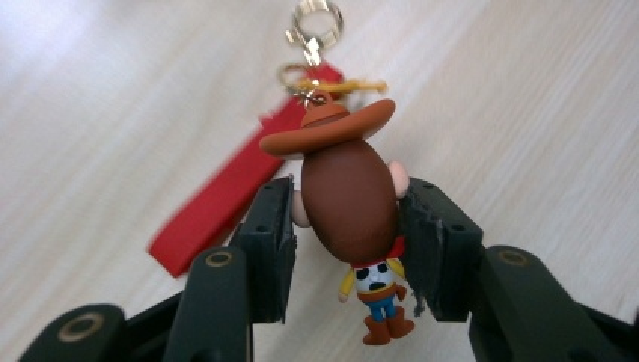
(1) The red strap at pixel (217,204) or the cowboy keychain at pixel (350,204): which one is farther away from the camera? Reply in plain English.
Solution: Between the cowboy keychain at pixel (350,204) and the red strap at pixel (217,204), the one that lies farther from the camera is the red strap.
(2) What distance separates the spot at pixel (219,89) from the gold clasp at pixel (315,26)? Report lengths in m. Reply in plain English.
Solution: The Euclidean distance from the spot at pixel (219,89) to the gold clasp at pixel (315,26) measures 0.053 m.
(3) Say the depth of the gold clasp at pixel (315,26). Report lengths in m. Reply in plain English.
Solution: The distance from the camera to the gold clasp at pixel (315,26) comes out to 0.149 m.
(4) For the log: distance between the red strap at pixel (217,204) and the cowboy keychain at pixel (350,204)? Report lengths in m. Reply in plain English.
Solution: The red strap at pixel (217,204) and the cowboy keychain at pixel (350,204) sit about 0.068 m from each other.
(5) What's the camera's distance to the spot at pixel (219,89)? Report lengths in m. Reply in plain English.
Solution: Seen from the camera, the spot at pixel (219,89) lies at a depth of 0.146 m.
